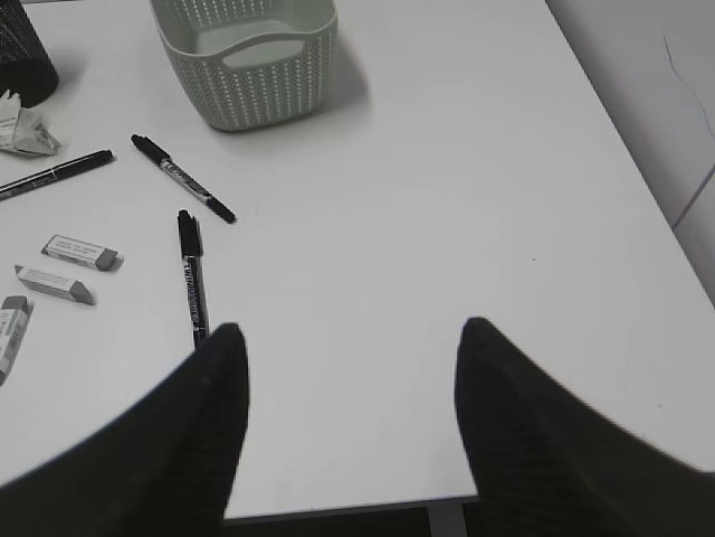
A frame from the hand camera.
distance camera the surface at (364,35)
[A] 600 millimetres
[B] 358 millimetres
[C] 214 millimetres
[D] 128 millimetres

A

How far apart are the surface at (644,333) and the surface at (63,382) in real space, point to point?
[A] 394 millimetres
[B] 1799 millimetres
[C] 184 millimetres
[D] 842 millimetres

A

How far away does the surface at (644,333) sit from the point where this was shot?
[A] 380 millimetres
[B] 584 millimetres

A

Quick one: depth of the surface at (63,382)?
[A] 529 millimetres
[B] 369 millimetres

B

